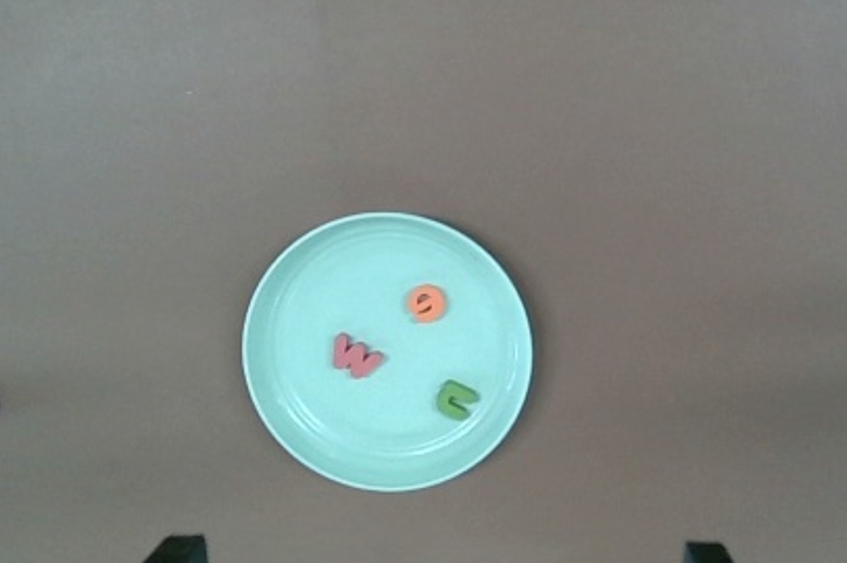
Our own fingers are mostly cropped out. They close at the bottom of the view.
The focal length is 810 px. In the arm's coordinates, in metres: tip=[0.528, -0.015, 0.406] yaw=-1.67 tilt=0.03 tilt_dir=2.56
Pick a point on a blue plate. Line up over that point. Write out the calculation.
Blue plate: at (386, 399)
Where the gripper would land: (493, 271)
Error right in the picture ≈ -0.078 m
Error up in the picture ≈ -0.096 m
Picture right, in the arm's axes = (cos(yaw), sin(yaw)) = (cos(-1.67), sin(-1.67)) = (-0.099, -0.995)
Picture up, in the arm's axes = (-sin(yaw), cos(yaw)) = (0.995, -0.099)
Move = error right × picture right + error up × picture up = -0.078 × (-0.099, -0.995) + (-0.096) × (0.995, -0.099) = (-0.088, 0.087) m
Target = tip + move = (0.528, -0.015) + (-0.088, 0.087) = (0.440, 0.072) m
Distance to move = √((-0.088)² + 0.087²) = 0.124 m
Lined up already (within 0.02 m)? 0.124 ≥ 0.02, so no
